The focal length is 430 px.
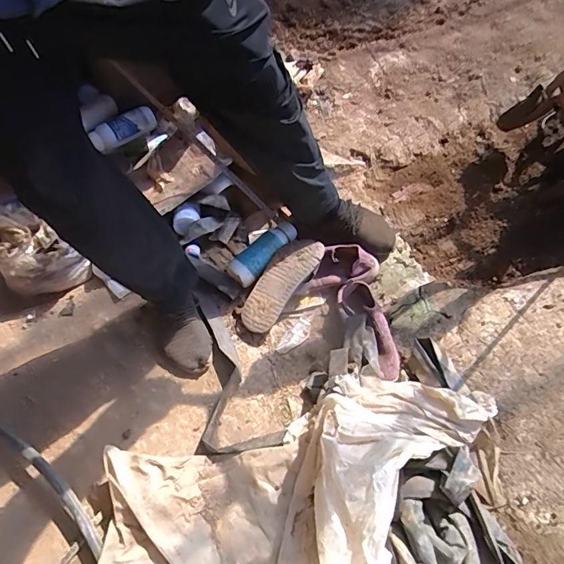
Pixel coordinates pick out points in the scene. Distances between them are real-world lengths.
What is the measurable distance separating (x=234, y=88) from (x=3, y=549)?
0.886 metres

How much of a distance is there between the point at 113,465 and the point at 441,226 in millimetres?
990

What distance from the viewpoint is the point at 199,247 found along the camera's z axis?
3.583 ft

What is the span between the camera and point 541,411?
0.822m

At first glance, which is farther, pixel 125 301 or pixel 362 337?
pixel 125 301

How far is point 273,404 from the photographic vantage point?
0.902m

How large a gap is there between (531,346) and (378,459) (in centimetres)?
46.7

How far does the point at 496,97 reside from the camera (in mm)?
1391

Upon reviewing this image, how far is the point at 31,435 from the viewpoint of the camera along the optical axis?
0.849m

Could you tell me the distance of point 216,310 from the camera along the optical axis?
101.1 centimetres

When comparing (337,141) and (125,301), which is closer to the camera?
(125,301)

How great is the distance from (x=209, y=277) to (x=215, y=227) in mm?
138

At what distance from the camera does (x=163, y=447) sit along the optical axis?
84.7 centimetres

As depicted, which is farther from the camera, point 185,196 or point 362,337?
point 185,196

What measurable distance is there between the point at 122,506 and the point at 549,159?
4.670 feet

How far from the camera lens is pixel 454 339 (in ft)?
2.992

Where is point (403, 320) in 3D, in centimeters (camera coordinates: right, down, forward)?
(27.2, 8.6, 96.7)

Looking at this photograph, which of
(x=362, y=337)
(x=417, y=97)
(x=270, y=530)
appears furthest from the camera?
(x=417, y=97)

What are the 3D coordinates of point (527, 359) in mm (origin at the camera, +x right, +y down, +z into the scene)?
(500, 157, 875)

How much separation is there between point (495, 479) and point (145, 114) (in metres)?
1.199

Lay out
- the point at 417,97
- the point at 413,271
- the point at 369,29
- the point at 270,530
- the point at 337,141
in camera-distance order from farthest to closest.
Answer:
the point at 369,29
the point at 417,97
the point at 337,141
the point at 413,271
the point at 270,530

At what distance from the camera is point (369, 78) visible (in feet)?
4.673

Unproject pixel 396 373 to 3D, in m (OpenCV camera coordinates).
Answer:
(0.232, 0.186, 0.872)
